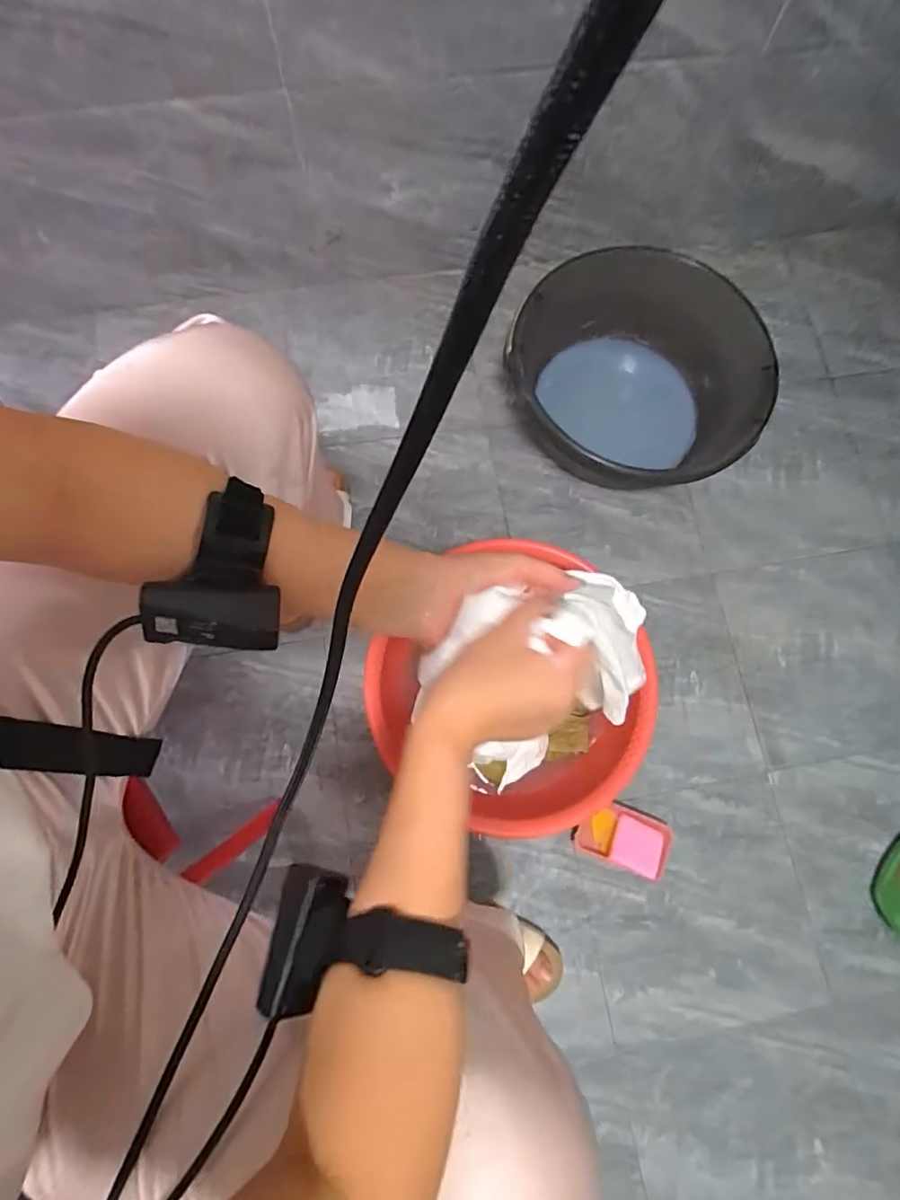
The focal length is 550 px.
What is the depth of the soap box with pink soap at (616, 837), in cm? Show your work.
Opposite edges: (575, 828), (665, 865)
Real span ~ 13.8 cm
Span in the image = sqrt((665 - 575)**2 + (865 - 828)**2) = 97 px
Distance from the camera = focal length * real span / span in the image = 550 * 13.8 / 97 = 78.2 cm
